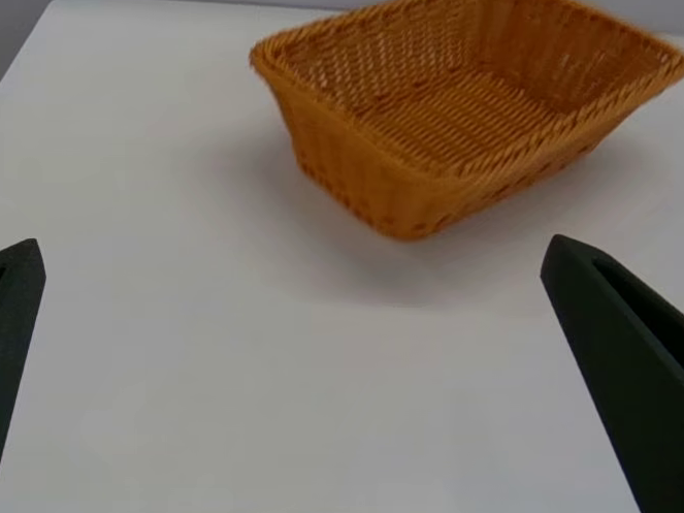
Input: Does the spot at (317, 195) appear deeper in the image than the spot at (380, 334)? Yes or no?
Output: Yes.
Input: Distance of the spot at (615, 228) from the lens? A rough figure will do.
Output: 505 millimetres.
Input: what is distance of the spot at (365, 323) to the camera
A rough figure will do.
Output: 406 millimetres.
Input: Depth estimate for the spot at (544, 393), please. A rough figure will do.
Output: 390 millimetres.
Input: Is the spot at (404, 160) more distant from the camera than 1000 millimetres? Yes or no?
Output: No.
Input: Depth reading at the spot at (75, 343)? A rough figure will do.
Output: 363 millimetres.
